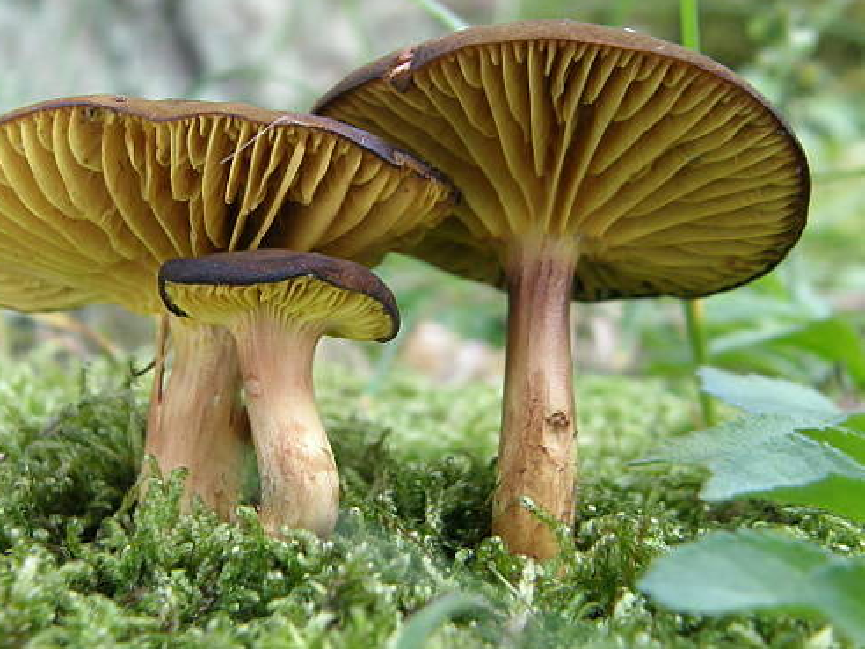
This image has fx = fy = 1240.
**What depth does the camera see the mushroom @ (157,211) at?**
15.0 cm

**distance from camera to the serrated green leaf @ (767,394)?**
15.5 cm

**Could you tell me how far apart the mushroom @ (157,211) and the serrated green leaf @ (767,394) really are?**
7.9 cm

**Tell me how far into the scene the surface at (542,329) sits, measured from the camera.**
16.3 cm

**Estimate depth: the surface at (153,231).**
15.6 cm

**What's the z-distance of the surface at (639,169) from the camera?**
15.8 cm

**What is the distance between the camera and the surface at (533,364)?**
16.1 cm

